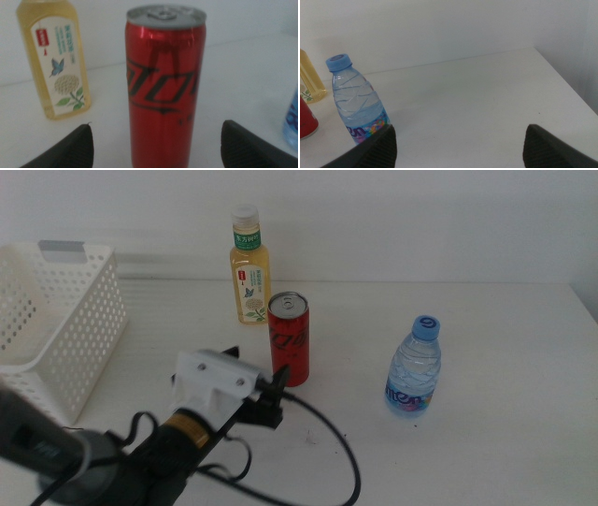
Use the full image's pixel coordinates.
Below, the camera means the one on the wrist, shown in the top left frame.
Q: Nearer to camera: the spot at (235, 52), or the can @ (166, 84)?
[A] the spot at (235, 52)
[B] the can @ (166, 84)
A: [B] the can @ (166, 84)
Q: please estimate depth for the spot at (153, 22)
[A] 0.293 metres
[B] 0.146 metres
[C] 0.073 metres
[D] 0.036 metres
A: [B] 0.146 metres
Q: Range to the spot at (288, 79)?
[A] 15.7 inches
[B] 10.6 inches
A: [A] 15.7 inches
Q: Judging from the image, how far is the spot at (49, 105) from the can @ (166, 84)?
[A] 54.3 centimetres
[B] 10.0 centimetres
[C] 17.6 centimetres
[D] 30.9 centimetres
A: [C] 17.6 centimetres
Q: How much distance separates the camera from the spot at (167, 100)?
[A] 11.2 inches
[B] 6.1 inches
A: [B] 6.1 inches
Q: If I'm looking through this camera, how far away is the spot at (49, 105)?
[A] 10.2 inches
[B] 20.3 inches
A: [A] 10.2 inches
